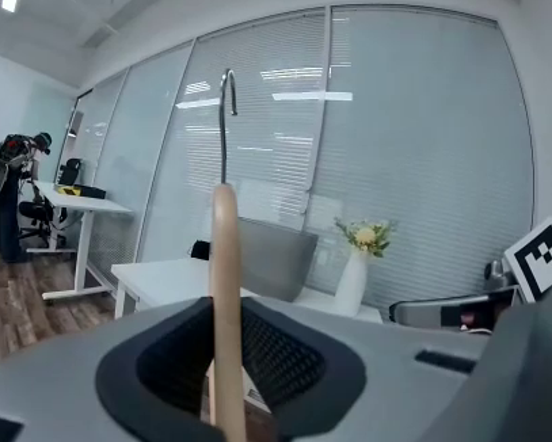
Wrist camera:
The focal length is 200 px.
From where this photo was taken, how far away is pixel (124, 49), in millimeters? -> The depth is 1745 mm.
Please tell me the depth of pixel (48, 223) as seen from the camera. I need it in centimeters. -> I'd estimate 146.7 cm.
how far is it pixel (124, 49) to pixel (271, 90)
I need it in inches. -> Estimated: 106.2 in.
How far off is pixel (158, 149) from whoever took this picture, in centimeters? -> Roughly 131.1 cm from the viewpoint.
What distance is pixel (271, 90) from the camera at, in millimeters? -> 1062 mm, roughly.
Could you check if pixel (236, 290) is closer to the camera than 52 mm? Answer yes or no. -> No
